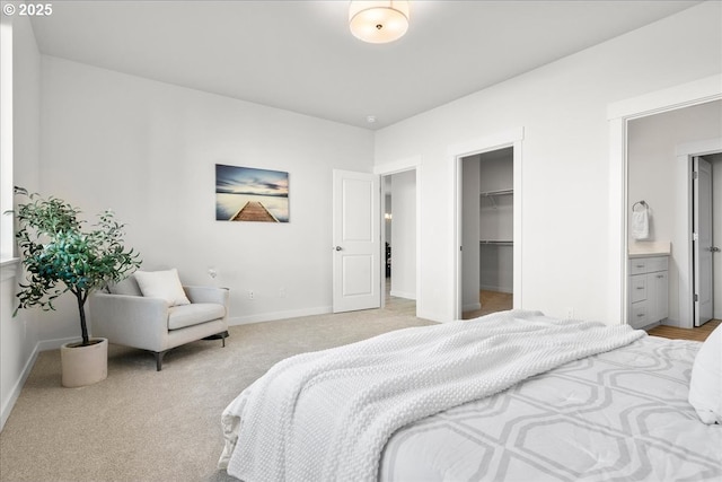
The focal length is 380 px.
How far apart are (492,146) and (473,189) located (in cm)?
175

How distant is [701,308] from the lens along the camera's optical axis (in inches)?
177

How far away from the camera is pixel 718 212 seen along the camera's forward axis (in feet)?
15.9

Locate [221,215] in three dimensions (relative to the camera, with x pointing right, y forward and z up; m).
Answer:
(-1.69, 4.63, 0.32)

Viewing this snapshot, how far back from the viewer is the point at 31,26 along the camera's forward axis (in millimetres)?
3156

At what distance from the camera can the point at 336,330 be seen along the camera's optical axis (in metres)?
4.45

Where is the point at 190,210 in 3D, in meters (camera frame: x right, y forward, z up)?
(-1.98, 4.43, 0.35)

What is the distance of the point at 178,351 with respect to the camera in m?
3.62

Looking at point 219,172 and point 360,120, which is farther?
point 360,120

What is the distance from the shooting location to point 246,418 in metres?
1.40

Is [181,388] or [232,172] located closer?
[181,388]

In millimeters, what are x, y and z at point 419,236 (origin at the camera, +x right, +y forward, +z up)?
(792, 5199, 62)

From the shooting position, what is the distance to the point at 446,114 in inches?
192

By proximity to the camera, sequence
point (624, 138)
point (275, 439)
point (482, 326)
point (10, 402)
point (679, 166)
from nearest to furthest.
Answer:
point (275, 439) → point (482, 326) → point (10, 402) → point (624, 138) → point (679, 166)

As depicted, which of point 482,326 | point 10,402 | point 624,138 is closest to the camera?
point 482,326

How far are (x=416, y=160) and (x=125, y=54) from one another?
3.48 m

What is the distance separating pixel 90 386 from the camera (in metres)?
2.74

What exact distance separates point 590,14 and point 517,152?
1385mm

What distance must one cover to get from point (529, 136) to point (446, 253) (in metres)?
1.65

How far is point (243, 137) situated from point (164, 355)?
271 cm

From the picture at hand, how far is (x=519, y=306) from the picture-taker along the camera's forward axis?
4.02m

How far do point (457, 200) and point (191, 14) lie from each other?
3.30 m

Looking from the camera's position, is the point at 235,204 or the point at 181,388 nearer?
the point at 181,388
